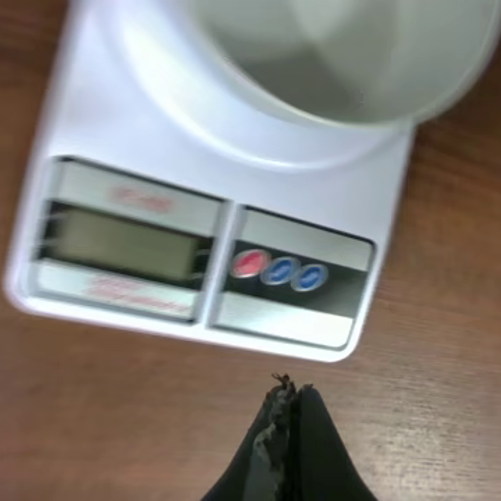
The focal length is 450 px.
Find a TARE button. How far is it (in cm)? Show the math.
Pixel: (309, 279)
Endpoints: (299, 289), (323, 266)
Size in pixels = √((323 - 299)² + (289 - 266)²) = 33 px
Real size ≈ 1.5 cm
Distance = focal length · real size / size in pixels = 450 · 1.5 / 33 = 20.5 cm
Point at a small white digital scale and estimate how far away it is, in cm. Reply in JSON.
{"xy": [208, 213], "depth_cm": 19.1}
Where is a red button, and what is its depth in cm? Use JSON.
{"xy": [251, 262], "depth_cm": 20.0}
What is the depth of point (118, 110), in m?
0.17
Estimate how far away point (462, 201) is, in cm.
25.9
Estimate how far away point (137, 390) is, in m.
0.20
